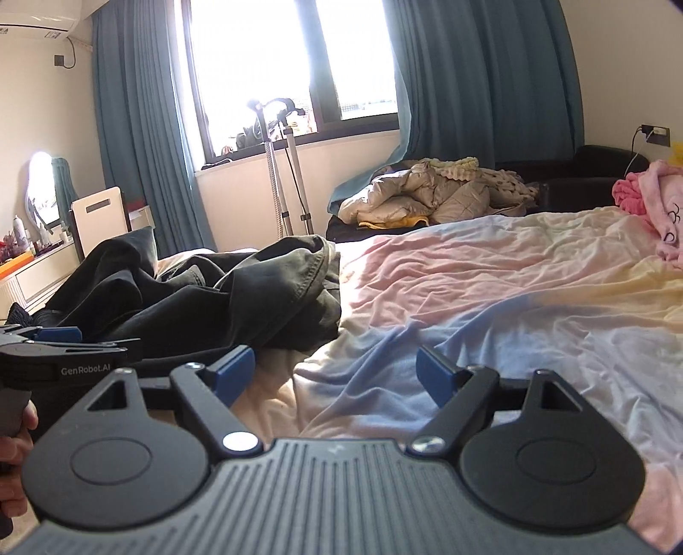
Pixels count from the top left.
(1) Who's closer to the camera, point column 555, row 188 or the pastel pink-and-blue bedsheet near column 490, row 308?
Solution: the pastel pink-and-blue bedsheet near column 490, row 308
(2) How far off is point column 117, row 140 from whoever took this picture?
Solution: 158.7 centimetres
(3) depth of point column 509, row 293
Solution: 39.6 centimetres
